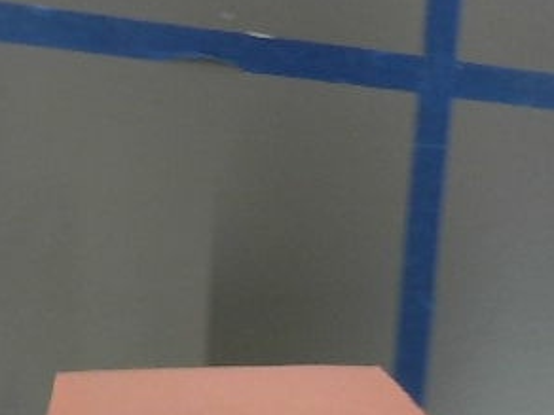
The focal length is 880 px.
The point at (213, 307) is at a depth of twenty-three centimetres.
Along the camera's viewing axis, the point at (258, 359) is twenty-four centimetres out.
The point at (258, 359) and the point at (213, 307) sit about two centimetres from each other.
